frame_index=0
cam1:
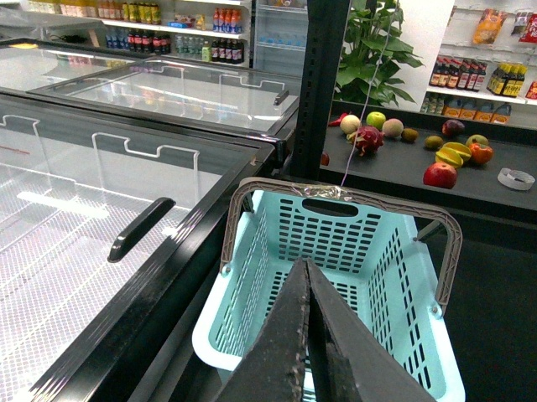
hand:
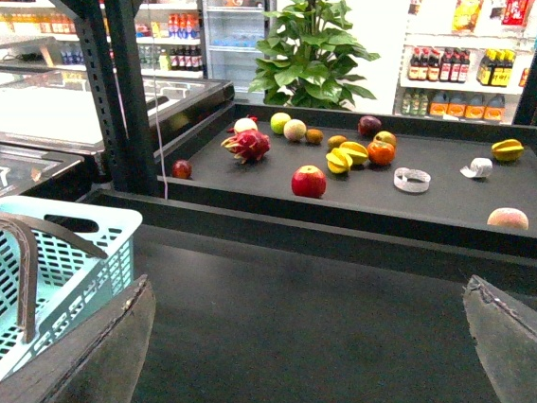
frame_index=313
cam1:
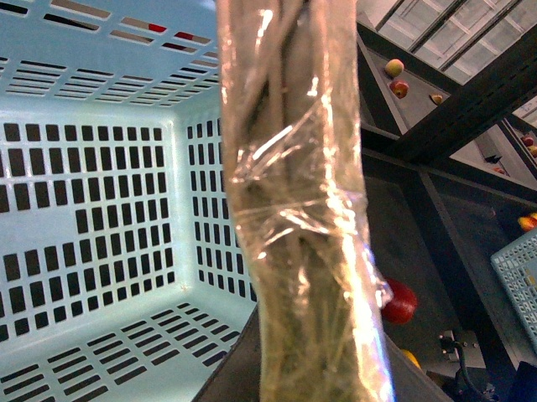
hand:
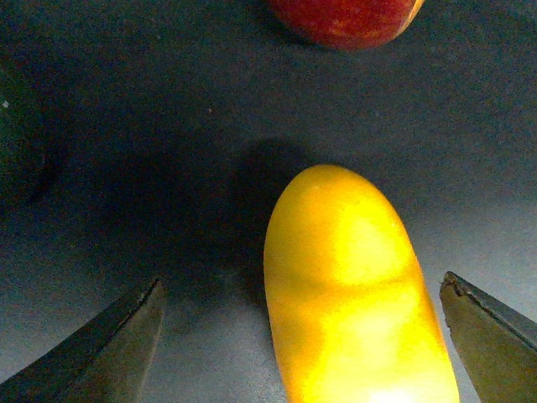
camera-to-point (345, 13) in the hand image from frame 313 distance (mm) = 119
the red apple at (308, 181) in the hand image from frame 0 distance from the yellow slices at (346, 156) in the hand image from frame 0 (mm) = 214
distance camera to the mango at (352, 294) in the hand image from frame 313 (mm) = 97
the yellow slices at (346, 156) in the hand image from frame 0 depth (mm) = 1140
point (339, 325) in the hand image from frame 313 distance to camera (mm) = 96
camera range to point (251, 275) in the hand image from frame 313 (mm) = 158
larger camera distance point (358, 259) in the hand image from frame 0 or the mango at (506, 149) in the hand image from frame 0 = mango at (506, 149) in the hand image from frame 0
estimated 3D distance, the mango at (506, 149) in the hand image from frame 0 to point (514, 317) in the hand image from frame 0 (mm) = 1319
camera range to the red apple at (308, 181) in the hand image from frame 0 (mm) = 993
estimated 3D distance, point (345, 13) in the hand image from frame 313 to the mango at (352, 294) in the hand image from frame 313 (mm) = 98
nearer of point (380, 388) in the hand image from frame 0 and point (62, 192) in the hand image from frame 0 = point (380, 388) in the hand image from frame 0
